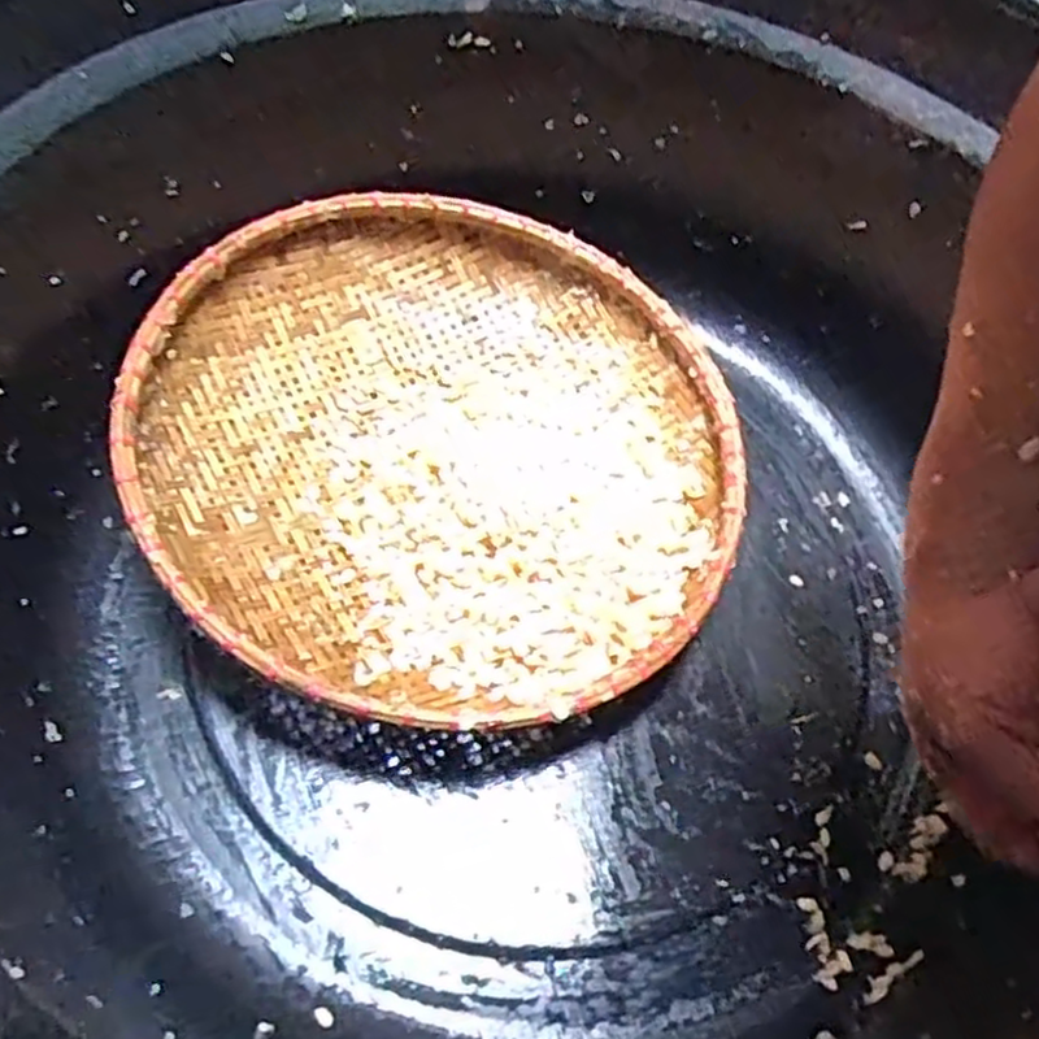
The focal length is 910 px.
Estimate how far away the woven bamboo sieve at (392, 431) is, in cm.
54.8
